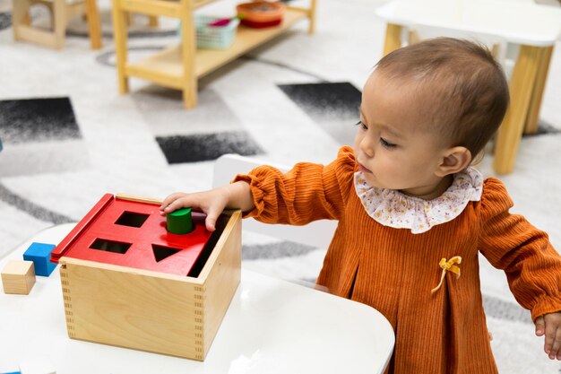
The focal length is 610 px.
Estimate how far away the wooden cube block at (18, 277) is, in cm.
78.8
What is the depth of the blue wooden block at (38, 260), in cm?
82.1
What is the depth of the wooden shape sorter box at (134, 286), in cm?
70.4
